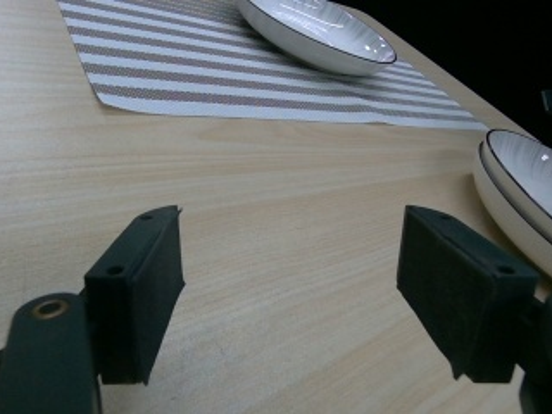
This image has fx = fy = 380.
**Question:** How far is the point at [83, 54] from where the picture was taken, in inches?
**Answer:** 8.5

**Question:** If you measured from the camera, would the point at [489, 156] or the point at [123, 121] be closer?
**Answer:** point at [123, 121]

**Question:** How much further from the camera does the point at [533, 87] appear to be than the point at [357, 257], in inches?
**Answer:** 15.6

